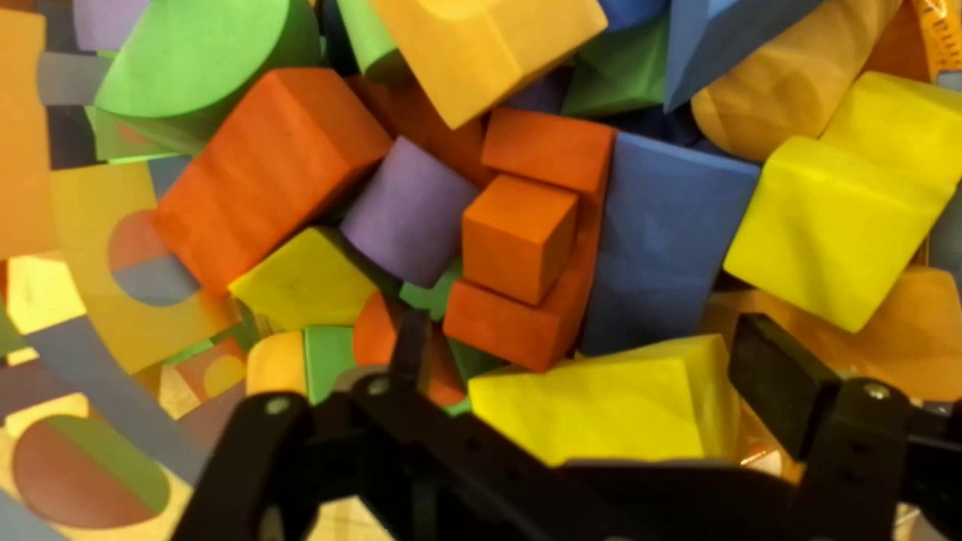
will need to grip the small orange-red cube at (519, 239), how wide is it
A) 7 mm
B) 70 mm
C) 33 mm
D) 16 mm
C
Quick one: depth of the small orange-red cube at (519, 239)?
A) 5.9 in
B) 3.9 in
A
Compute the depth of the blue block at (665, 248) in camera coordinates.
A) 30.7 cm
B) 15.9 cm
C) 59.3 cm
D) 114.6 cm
B
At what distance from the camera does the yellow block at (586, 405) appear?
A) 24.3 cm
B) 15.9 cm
B
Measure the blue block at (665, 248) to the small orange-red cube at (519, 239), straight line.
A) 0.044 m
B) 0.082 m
A
